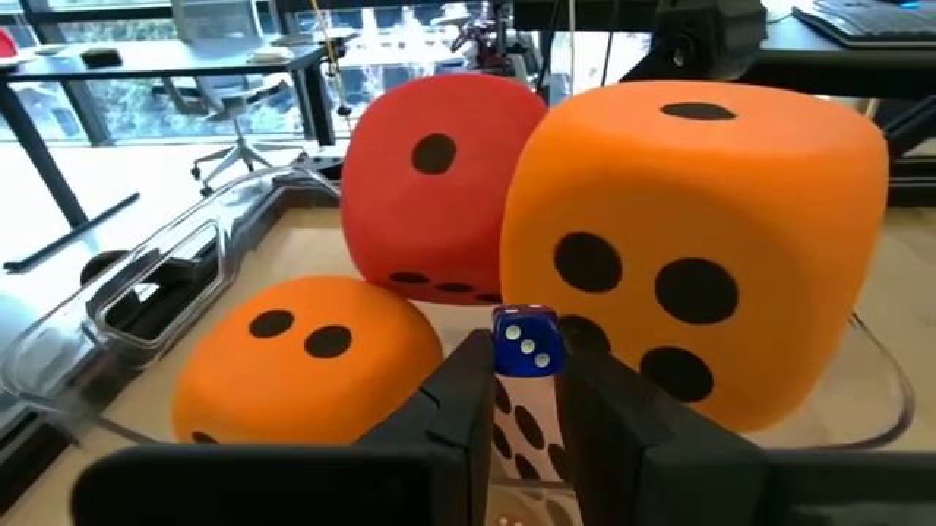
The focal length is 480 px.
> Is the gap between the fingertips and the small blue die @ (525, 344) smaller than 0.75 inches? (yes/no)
Yes
